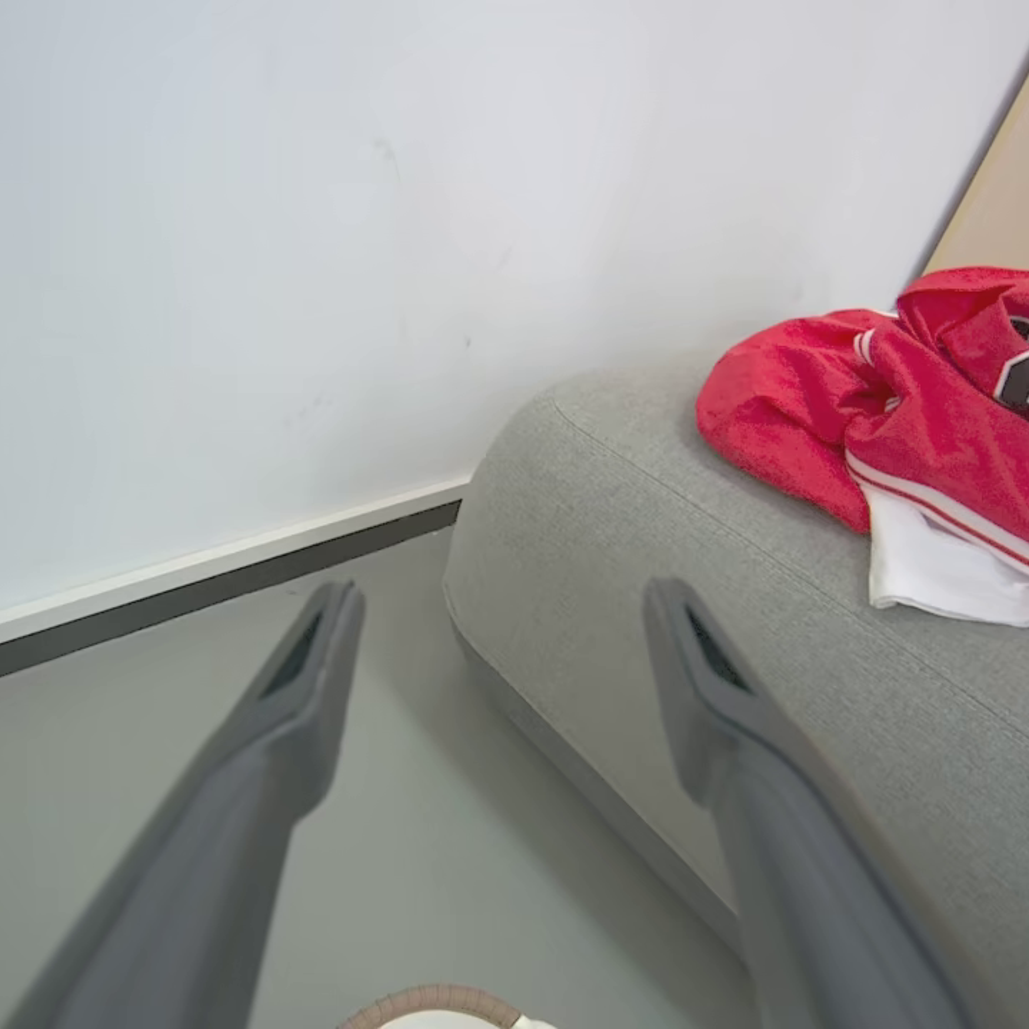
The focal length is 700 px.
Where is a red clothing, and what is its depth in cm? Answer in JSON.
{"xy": [972, 402], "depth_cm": 38.5}
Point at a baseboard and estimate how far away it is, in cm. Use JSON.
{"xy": [0, 630], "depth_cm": 56.3}
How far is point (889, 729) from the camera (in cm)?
37.0
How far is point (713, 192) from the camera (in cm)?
87.4
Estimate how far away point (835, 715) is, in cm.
38.5
